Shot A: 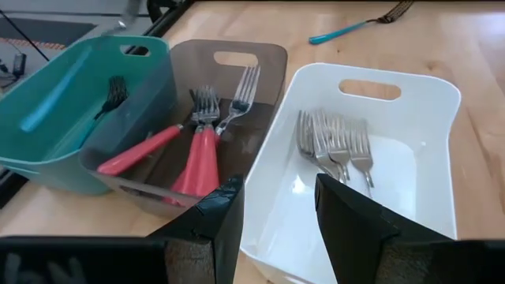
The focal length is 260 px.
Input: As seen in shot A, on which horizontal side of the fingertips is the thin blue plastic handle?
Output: left
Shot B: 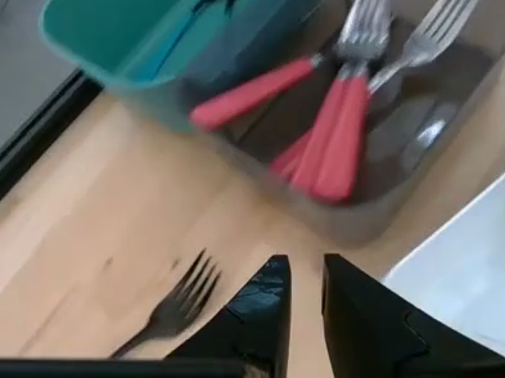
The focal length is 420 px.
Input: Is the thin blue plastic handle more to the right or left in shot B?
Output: left
